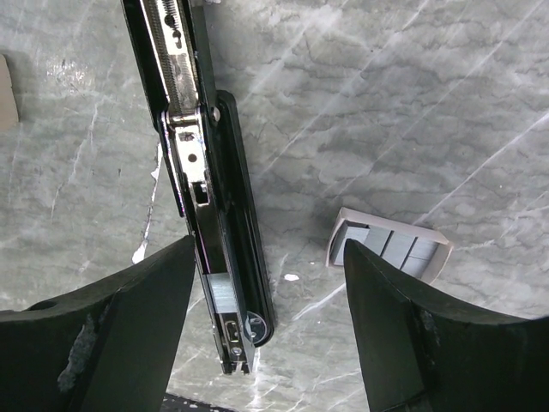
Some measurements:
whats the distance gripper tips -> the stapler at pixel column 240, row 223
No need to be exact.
1 inch

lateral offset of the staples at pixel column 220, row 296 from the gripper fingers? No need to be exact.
1 inch left

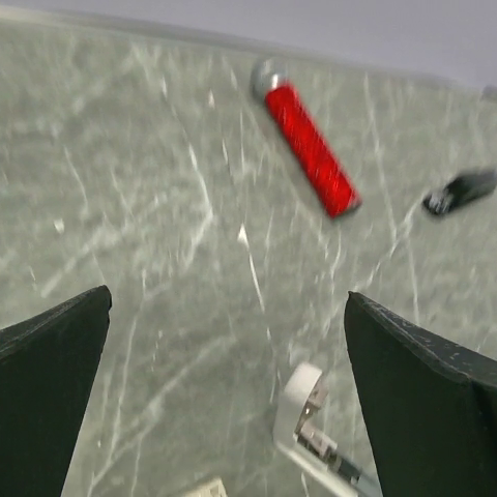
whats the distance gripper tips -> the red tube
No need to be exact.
15 inches

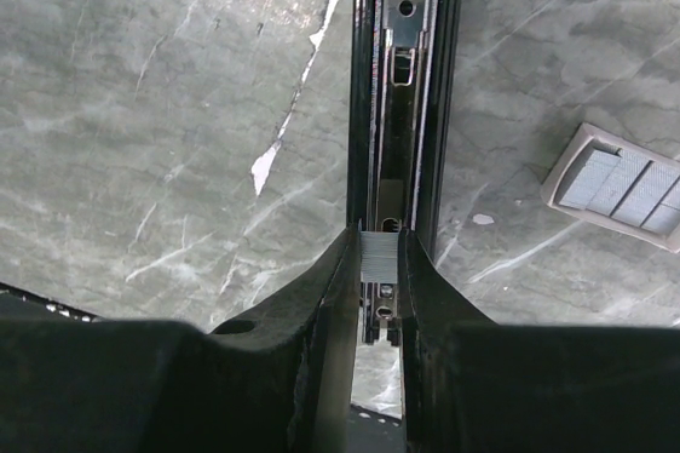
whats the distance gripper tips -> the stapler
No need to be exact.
2 inches

